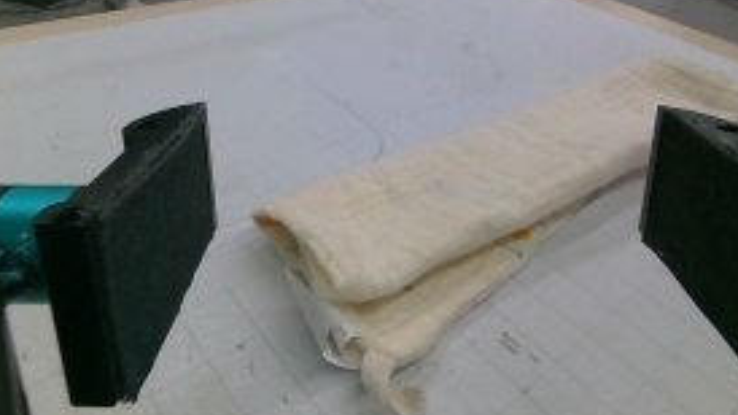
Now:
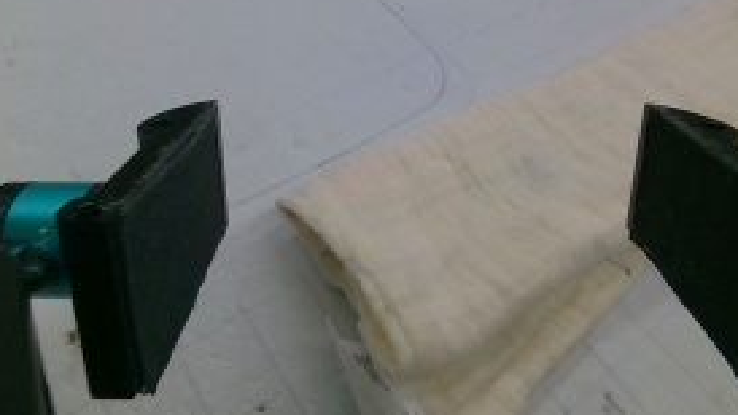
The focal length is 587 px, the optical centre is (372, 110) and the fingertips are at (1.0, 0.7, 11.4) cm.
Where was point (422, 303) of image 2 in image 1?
[354, 258]
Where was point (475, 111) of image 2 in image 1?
[400, 155]
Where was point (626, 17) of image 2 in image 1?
[526, 101]
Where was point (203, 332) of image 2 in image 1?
[196, 302]
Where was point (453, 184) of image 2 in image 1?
[382, 199]
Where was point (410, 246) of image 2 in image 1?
[348, 231]
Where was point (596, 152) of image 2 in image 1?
[490, 174]
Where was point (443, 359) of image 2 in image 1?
[369, 289]
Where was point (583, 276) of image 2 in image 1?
[482, 256]
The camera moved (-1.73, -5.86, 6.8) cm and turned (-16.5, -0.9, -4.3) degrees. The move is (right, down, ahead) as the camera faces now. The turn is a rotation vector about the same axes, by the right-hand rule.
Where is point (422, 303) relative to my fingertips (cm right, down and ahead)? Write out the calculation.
Same point in image 1: (354, 258)
Lens distortion: small
With the camera's turn undone = (354, 258) rotated by (16.5, 0.9, 4.3) degrees = (359, 85)
Disparity in y = 85 - 303 = -218 px
Pixels from centre = 85 - 110 = -25 px
Depth = (focal length * move down - pixels from centre * move ahead) / disparity = (587 * (-5.86) - (-25) * 6.8) / (-218) = (-3439.82 - (-170)) / (-218) = -3269.82 / (-218) = 15.0 cm
Right of the camera = (x - centre x) * depth / focal length = (422 - 372) * 15.0 / 587 = 1.3 cm
Down from the camera = (y - centre y) * depth / focal length = (303 - 110) * 15.0 / 587 = 4.9 cm
From the fingertips = (right, down, depth) - fingertips = (1.3, 4.9, 15.0) - (1.0, 0.7, 11.4) = (0.3, 4.2, 3.6) cm
Between the fingers? no
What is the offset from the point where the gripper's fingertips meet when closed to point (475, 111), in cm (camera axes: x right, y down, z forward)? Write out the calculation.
Same point in image 1: (400, 155)
Lens distortion: small
With the camera's turn undone = (400, 155) rotated by (16.5, 0.9, 4.3) degrees = (413, -13)
Disparity in y = -13 - 111 = -124 px
Pixels from centre = -13 - 110 = -123 px
Depth = (focal length * move down - pixels from centre * move ahead) / disparity = (587 * (-5.86) - (-123) * 6.8) / (-124) = (-3439.82 - (-836.4)) / (-124) = -2603.42 / (-124) = 21.0 cm
Right of the camera = (x - centre x) * depth / focal length = (475 - 372) * 21.0 / 587 = 3.7 cm
Down from the camera = (y - centre y) * depth / focal length = (111 - 110) * 21.0 / 587 = 0.0 cm
From the fingertips = (right, down, depth) - fingertips = (3.7, 0.0, 21.0) - (1.0, 0.7, 11.4) = (2.7, -0.7, 9.6) cm
Between the fingers? no
